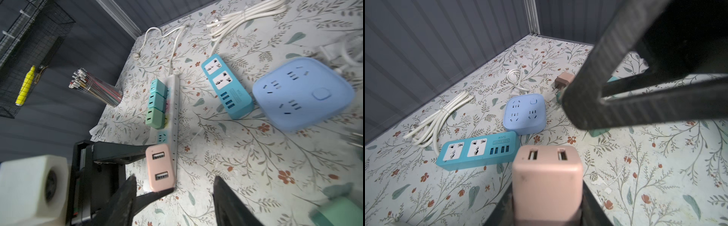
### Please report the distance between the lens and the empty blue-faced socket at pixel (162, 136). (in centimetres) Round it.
Approx. 33cm

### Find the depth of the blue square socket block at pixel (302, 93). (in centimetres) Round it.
Approx. 19cm

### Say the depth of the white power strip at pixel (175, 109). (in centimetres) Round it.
Approx. 35cm

